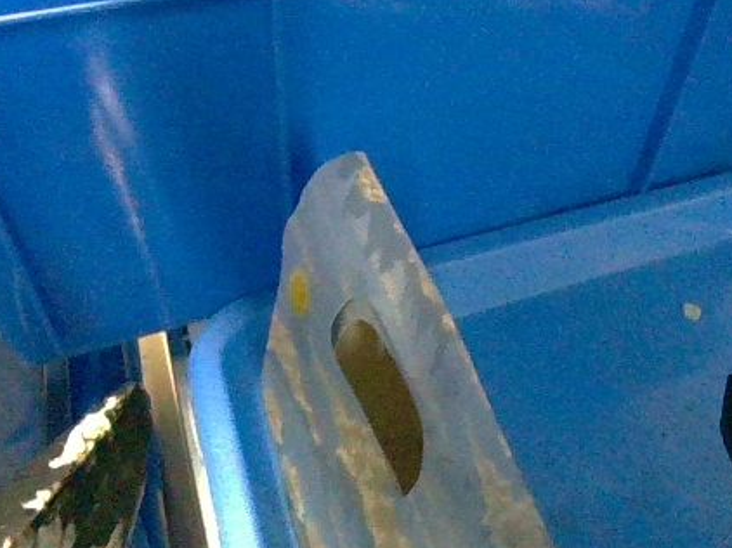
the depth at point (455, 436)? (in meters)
about 0.125 m
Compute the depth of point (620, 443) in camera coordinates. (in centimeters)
about 29.7 cm
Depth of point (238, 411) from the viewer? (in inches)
about 10.9 in
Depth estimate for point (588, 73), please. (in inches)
about 11.4 in
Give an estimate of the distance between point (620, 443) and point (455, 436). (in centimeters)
about 20.0 cm
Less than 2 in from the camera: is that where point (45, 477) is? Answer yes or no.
no
